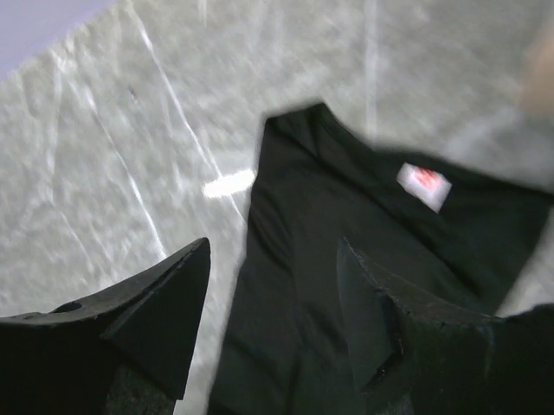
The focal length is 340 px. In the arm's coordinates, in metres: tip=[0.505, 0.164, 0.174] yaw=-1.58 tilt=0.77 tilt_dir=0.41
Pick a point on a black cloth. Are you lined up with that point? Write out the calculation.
Black cloth: at (324, 188)
Where the gripper would land, going straight down: (347, 195)
Gap right in the picture ≈ -0.020 m
Gap up in the picture ≈ 0.006 m
Picture right, in the arm's axes = (cos(yaw), sin(yaw)) = (cos(-1.58), sin(-1.58)) = (-0.009, -1.000)
Picture up, in the arm's axes = (-sin(yaw), cos(yaw)) = (1.000, -0.009)
Move = gap right × picture right + gap up × picture up = -0.020 × (-0.009, -1.000) + 0.006 × (1.000, -0.009) = (0.006, 0.020) m
Target = tip + move = (0.505, 0.164) + (0.006, 0.020) = (0.511, 0.184) m
Distance to move = √(0.006² + 0.020²) = 0.021 m
Lined up (within 0.02 m)? 0.021 ≥ 0.02, so no
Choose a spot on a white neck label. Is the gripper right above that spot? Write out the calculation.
White neck label: at (428, 185)
Where the gripper would land, going straight down: (347, 195)
Gap right in the picture ≈ 0.063 m
Gap up in the picture ≈ 0.012 m
Picture right, in the arm's axes = (cos(yaw), sin(yaw)) = (cos(-1.58), sin(-1.58)) = (-0.009, -1.000)
Picture up, in the arm's axes = (-sin(yaw), cos(yaw)) = (1.000, -0.009)
Move = gap right × picture right + gap up × picture up = 0.063 × (-0.009, -1.000) + 0.012 × (1.000, -0.009) = (0.011, -0.063) m
Target = tip + move = (0.505, 0.164) + (0.011, -0.063) = (0.516, 0.101) m
Distance to move = √(0.011² + (-0.063)²) = 0.064 m
Lined up (within 0.02 m)? 0.064 ≥ 0.02, so no
